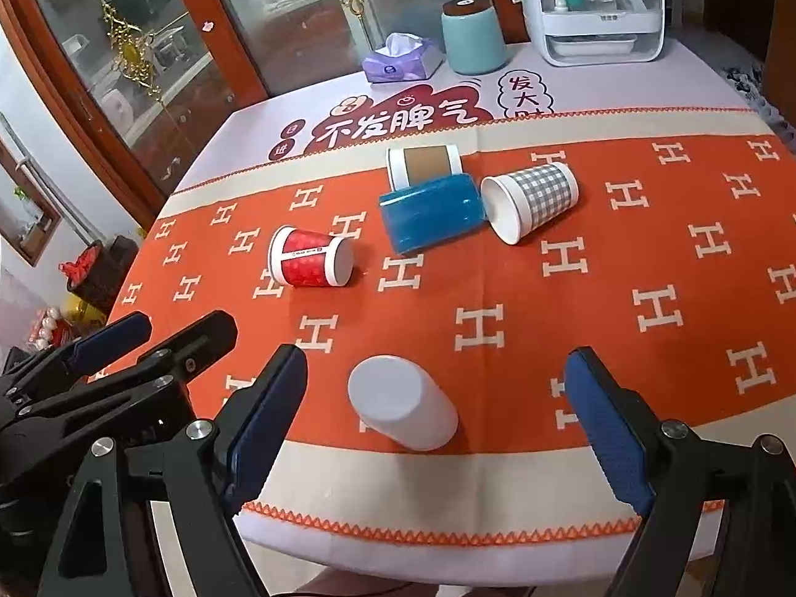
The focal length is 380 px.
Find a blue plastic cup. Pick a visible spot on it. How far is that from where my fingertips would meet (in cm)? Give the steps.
Where the fingertips would meet: pixel (438, 359), depth ~ 12.9 cm
Blue plastic cup: pixel (437, 210), depth ~ 39.4 cm
Forward = object depth - fingertip depth = 39.4 - 12.9 = 26.5 cm
Right of the fingertips ~ 0.2 cm
Down from the fingertips ~ -8.2 cm
Distance = sqrt(forward**2 + right**2 + down**2) = sqrt(26.5**2 + 0.2**2 + (-8.2)**2) = 27.7 cm
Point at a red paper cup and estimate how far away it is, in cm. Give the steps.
Position in the image: (300, 257)
Edges: (305, 285), (316, 232)
Apparent span = sqrt((316 - 305)**2 + (285 - 232)**2) = 54 px
True span ~ 5.9 cm
Distance from the camera = focal length * true span / apparent span = 380 * 5.9 / 54 = 41.5 cm
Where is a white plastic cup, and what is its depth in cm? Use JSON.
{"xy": [389, 391], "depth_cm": 24.1}
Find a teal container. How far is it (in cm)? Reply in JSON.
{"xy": [472, 32], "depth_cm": 59.1}
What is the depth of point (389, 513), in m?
0.26
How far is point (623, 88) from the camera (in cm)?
54.5
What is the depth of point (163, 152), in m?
1.32
